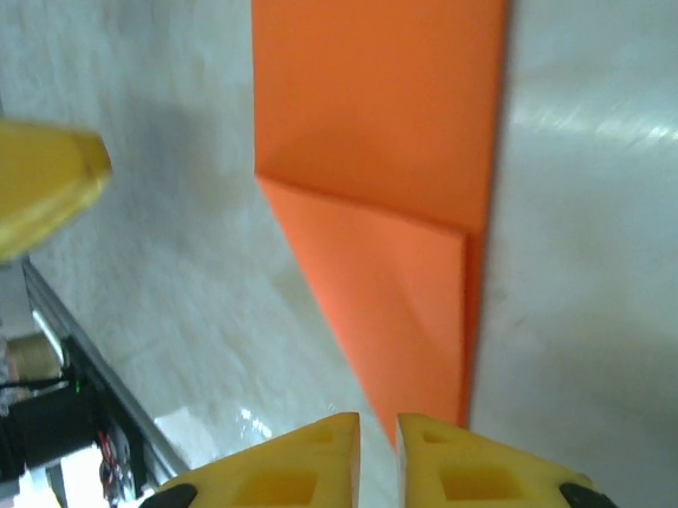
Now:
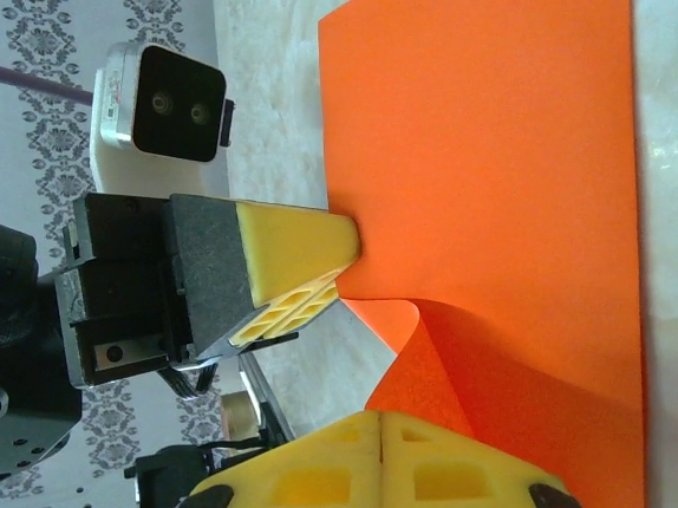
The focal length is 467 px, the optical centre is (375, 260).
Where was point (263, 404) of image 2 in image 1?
[66, 340]
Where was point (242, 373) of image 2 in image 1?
[35, 313]
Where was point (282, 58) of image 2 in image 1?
out of view
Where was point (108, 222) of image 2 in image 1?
out of view
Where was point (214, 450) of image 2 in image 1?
out of view
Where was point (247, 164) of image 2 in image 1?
[21, 36]
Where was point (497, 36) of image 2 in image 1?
out of view
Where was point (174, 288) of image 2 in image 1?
out of view
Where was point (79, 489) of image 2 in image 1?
out of view
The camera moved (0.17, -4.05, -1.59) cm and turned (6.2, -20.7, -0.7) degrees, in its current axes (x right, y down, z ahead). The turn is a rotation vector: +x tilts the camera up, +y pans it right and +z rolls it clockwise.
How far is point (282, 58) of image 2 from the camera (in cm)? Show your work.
Same point in image 1: out of view, so can't triangulate
Estimated depth: about 33.1 cm
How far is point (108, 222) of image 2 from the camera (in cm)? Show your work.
Same point in image 1: out of view, so can't triangulate
Estimated depth: about 16.3 cm
